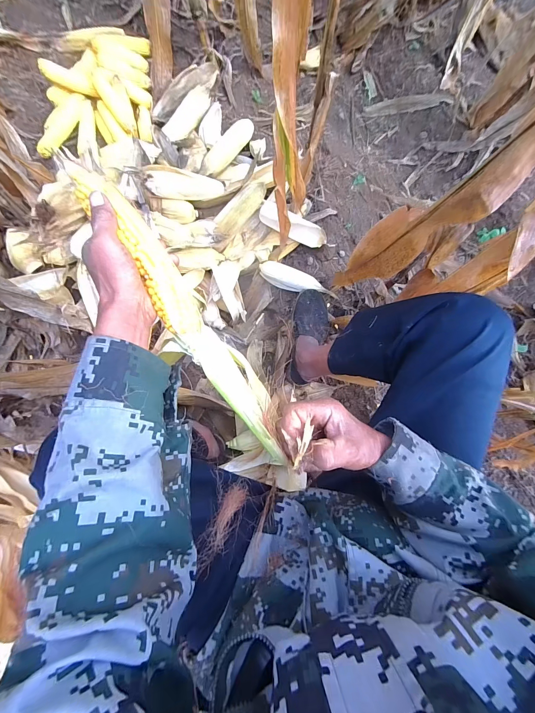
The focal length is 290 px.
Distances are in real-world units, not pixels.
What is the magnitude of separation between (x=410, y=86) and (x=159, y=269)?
1369 millimetres

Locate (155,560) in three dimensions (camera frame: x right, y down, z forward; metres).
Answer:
(-0.102, 0.186, 0.261)

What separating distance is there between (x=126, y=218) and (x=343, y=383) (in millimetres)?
683

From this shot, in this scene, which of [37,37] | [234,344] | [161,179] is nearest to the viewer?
[161,179]

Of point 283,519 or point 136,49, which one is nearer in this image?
point 283,519

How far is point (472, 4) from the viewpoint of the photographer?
993 mm

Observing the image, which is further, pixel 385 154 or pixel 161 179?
pixel 385 154

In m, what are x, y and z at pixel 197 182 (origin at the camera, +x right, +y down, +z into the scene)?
(-0.191, -0.475, 0.782)

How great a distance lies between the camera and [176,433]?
1.093ft

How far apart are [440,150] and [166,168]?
39.02 inches

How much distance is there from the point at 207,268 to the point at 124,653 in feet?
2.567

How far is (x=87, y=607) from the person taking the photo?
21.0 cm

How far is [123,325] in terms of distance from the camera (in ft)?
0.970

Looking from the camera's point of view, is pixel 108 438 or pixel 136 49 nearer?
pixel 108 438

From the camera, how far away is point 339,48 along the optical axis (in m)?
1.135

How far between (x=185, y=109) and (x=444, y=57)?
99.5 centimetres

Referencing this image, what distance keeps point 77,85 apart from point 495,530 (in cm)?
148.2

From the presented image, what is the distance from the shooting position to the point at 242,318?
0.875 m

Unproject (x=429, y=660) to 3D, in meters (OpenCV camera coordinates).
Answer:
(0.094, 0.176, 0.167)

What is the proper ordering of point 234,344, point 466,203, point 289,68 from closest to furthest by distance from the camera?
point 466,203
point 289,68
point 234,344

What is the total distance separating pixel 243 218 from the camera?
0.822m

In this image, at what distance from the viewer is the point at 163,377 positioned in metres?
0.327

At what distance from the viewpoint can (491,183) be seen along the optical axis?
34.7 centimetres
